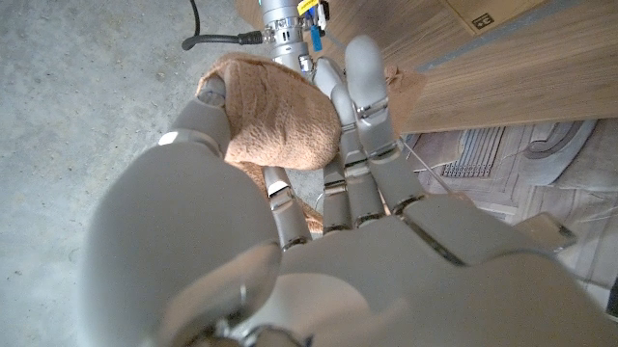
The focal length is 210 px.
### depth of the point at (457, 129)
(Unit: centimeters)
66.3

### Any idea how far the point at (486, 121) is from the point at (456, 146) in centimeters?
11.5

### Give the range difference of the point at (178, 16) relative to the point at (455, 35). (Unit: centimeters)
26.2

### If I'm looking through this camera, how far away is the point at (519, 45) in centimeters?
36.3

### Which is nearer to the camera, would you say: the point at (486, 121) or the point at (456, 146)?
point at (486, 121)

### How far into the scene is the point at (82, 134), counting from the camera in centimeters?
62.5

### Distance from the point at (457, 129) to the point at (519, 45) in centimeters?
32.6

